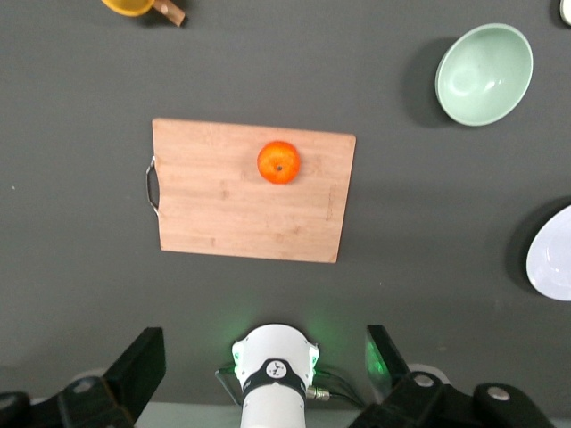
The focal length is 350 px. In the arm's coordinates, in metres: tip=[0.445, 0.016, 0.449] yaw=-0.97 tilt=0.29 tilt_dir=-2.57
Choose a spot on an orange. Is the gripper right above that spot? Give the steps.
Orange: at (278, 158)
Where the gripper would land: (282, 165)
Error right in the image ≈ -0.006 m
Error up in the image ≈ 0.011 m
Image right, in the arm's axes = (cos(yaw), sin(yaw)) = (cos(-0.97), sin(-0.97)) = (0.565, -0.825)
Image up, in the arm's axes = (-sin(yaw), cos(yaw)) = (0.825, 0.565)
Move = error right × image right + error up × image up = -0.006 × (0.565, -0.825) + 0.011 × (0.825, 0.565) = (0.006, 0.011) m
Target = tip + move = (0.445, 0.016) + (0.006, 0.011) = (0.451, 0.027) m
Distance to move = √(0.006² + 0.011²) = 0.013 m
Lined up (within 0.02 m)? 0.013 < 0.02, so yes
